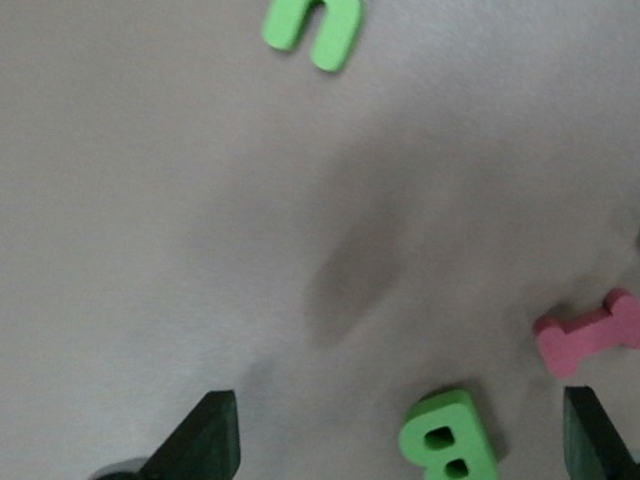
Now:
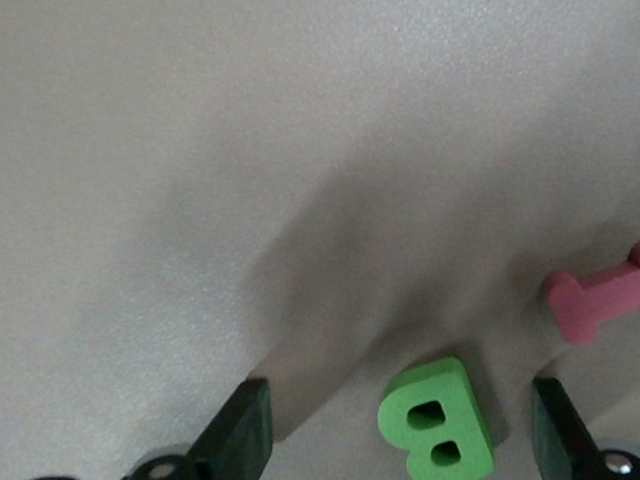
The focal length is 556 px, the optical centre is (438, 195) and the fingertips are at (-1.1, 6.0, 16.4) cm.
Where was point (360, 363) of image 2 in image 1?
[384, 393]
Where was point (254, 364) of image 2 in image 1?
[288, 383]
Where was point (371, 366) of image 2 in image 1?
[393, 396]
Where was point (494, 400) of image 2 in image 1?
[495, 425]
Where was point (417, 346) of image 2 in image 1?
[430, 379]
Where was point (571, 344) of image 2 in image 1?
[558, 377]
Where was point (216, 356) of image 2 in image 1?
[251, 368]
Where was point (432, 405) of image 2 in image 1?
[444, 430]
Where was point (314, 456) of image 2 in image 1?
[347, 472]
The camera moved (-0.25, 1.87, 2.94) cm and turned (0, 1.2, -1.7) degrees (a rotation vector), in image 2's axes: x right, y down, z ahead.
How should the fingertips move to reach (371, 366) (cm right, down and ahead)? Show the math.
Same point in image 1: (393, 396)
Lens distortion: small
Corrected for the turn = (393, 396) rotated by (0, -1.2, 1.7) degrees = (375, 395)
Shift in y = 395 - 366 = 29 px
Pixels from centre = 395 - 195 = 200 px
Depth = (focal length × move down - pixels from centre × move ahead) / shift = (556 × 1.87 - 200 × 2.94) / 29 = (1039.72 - 588) / 29 = 451.72 / 29 = 15.6 cm
Right of the camera = (x - centre x) × depth / focal length = (371 - 438) × 15.6 / 556 = -1.9 cm
Down from the camera = (y - centre y) × depth / focal length = (366 - 195) × 15.6 / 556 = 4.8 cm
From the fingertips = (right, down, depth) - fingertips = (-1.9, 4.8, 15.6) - (-1.1, 6.0, 16.4) = (-0.8, -1.2, -0.8) cm
Would closing now pinch that exact spot? maybe
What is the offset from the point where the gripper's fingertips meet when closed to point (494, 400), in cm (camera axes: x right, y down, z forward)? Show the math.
Same point in image 1: (495, 425)
Lens distortion: small
Corrected for the turn = (495, 425) rotated by (0, -1.2, 1.7) degrees = (476, 426)
Shift in y = 426 - 400 = 26 px
Pixels from centre = 426 - 195 = 231 px
Depth = (focal length × move down - pixels from centre × move ahead) / shift = (556 × 1.87 - 231 × 2.94) / 26 = (1039.72 - 679.14) / 26 = 360.58 / 26 = 13.9 cm
Right of the camera = (x - centre x) × depth / focal length = (494 - 438) × 13.9 / 556 = 1.4 cm
Down from the camera = (y - centre y) × depth / focal length = (400 - 195) × 13.9 / 556 = 5.1 cm
From the fingertips = (right, down, depth) - fingertips = (1.4, 5.1, 13.9) - (-1.1, 6.0, 16.4) = (2.5, -0.9, -2.5) cm
Would closing now pinch that exact spot? maybe
